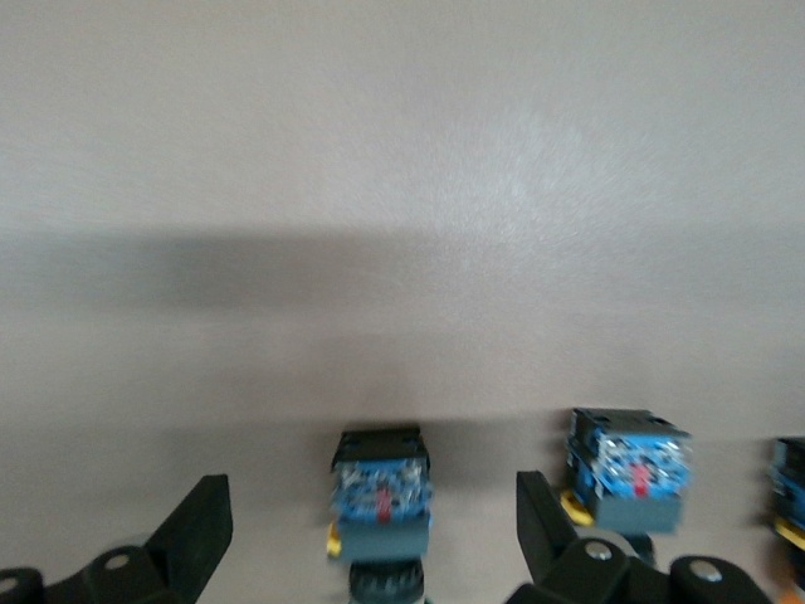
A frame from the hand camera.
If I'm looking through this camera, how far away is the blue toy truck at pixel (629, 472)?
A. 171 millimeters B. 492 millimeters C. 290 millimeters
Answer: A
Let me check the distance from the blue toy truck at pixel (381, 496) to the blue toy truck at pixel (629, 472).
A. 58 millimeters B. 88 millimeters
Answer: B
